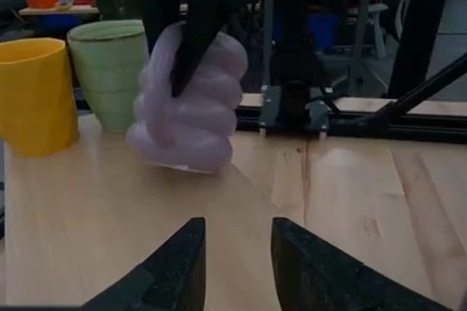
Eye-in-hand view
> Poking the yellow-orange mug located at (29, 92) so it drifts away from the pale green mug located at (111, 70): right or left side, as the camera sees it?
right
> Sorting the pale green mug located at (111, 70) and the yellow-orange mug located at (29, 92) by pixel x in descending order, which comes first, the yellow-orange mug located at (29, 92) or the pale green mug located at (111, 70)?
the pale green mug
